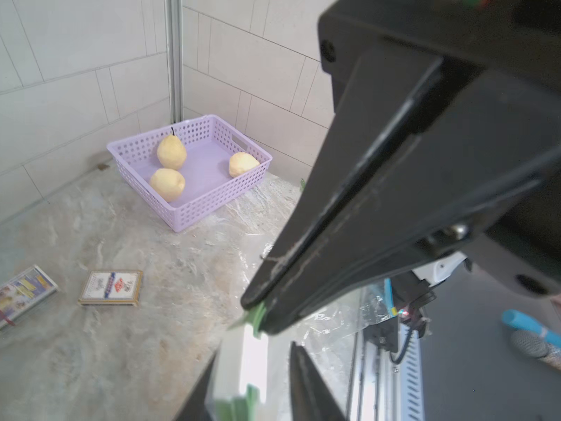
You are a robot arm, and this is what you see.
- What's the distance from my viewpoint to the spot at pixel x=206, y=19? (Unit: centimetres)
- 61.9 cm
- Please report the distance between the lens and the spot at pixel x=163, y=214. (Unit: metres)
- 0.497 m
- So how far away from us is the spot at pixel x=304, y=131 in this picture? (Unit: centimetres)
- 70.0 cm
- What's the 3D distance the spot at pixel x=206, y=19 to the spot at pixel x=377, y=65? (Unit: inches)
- 28.9 in
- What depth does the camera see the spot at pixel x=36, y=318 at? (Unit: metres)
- 0.328 m
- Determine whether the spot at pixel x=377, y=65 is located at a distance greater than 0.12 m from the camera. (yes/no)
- no
